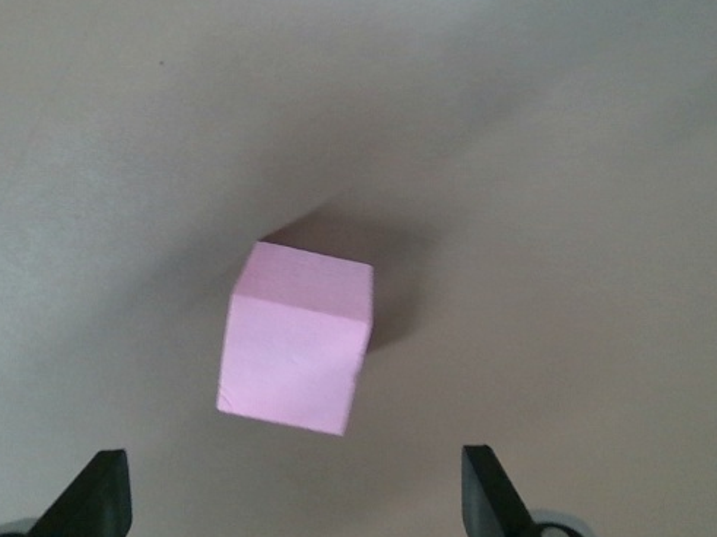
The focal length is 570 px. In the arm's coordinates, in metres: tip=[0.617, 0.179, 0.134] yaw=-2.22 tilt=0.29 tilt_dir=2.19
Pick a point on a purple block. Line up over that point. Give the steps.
Purple block: at (300, 315)
Going straight down, the gripper lands at: (321, 330)
Error right in the picture ≈ -0.008 m
Error up in the picture ≈ 0.006 m
Picture right, in the arm's axes = (cos(yaw), sin(yaw)) = (cos(-2.22), sin(-2.22)) = (-0.605, -0.797)
Picture up, in the arm's axes = (-sin(yaw), cos(yaw)) = (0.797, -0.605)
Move = error right × picture right + error up × picture up = -0.008 × (-0.605, -0.797) + 0.006 × (0.797, -0.605) = (0.010, 0.003) m
Goal = tip + move = (0.617, 0.179) + (0.010, 0.003) = (0.627, 0.182) m
Length of the move = √(0.010² + 0.003²) = 0.010 m
Lined up before the move (within 0.02 m)? 0.010 < 0.02, so yes
